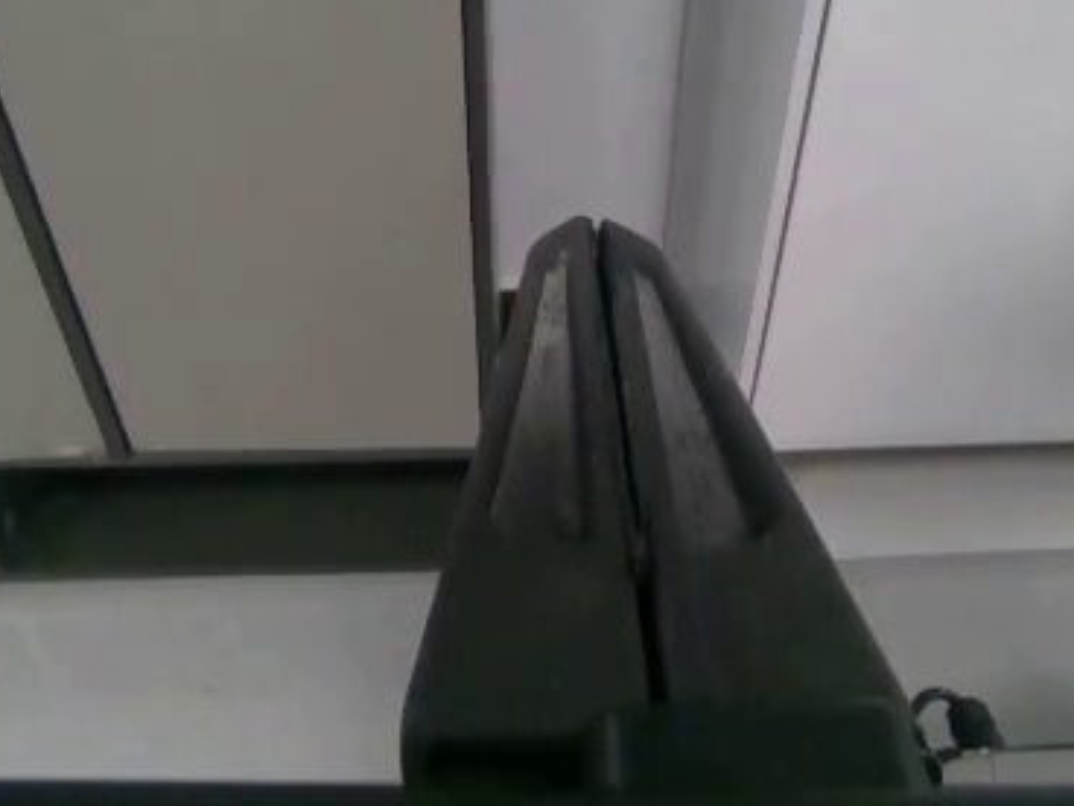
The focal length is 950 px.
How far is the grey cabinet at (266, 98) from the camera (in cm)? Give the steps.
Real span ≈ 23.1 cm
Opposite edges: (5, 107), (466, 92)
Span in the image = √((466 - 5)² + (107 - 92)²) = 461 px
Distance from the camera = focal length × real span / span in the image = 950 × 23.1 / 461 = 47.6 cm
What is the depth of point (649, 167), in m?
0.778
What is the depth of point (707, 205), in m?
0.638
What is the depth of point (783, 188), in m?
0.498
